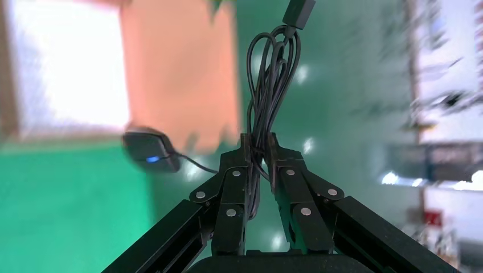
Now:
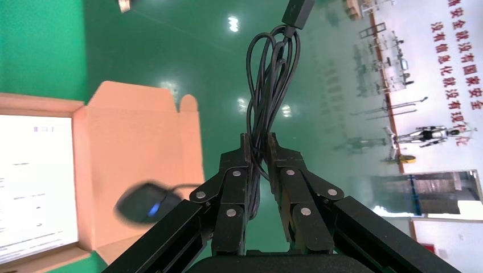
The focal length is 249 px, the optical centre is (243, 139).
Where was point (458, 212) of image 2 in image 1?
[472, 183]
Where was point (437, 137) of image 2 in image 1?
[460, 105]
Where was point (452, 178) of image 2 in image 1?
[469, 150]
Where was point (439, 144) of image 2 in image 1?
[463, 112]
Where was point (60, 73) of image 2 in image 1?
out of view
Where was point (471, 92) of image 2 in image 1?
out of view
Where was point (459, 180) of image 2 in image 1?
[477, 152]
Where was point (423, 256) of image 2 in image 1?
on the gripper
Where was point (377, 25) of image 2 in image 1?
out of view
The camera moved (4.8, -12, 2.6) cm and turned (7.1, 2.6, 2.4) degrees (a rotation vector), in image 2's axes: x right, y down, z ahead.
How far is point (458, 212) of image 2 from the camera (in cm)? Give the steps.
Match in image 1: (472, 183)
Lens distortion: small
Corrected for the turn = (472, 183) rotated by (-7.1, -2.6, -2.4) degrees = (460, 204)
Shift in y = 204 - 212 = -8 px, too small to triangulate
Depth ~ 330.2 cm
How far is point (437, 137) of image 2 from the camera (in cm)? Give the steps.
Match in image 1: (460, 105)
Lens distortion: small
Corrected for the turn = (460, 105) rotated by (-7.1, -2.6, -2.4) degrees = (438, 128)
Shift in y = 128 - 137 = -9 px, too small to triangulate
Depth ~ 348.7 cm
